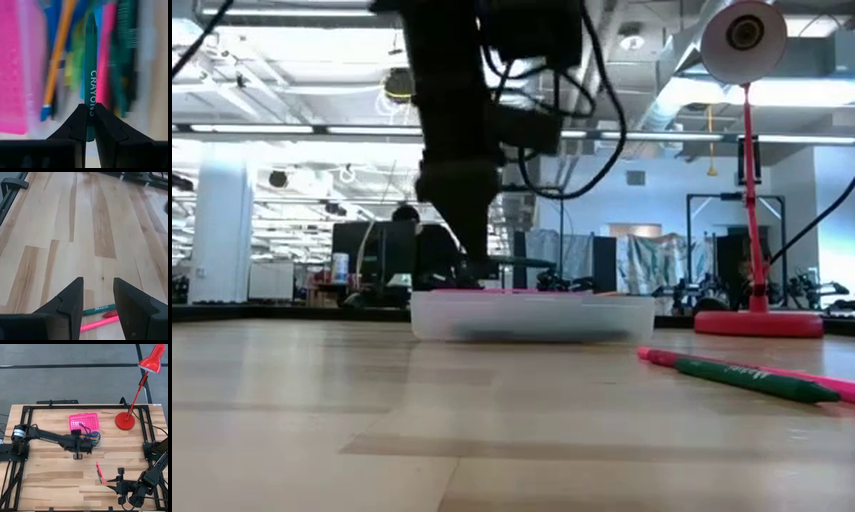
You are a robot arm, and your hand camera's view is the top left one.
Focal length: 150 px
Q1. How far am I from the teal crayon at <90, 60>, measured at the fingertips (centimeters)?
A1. approx 3.7 cm

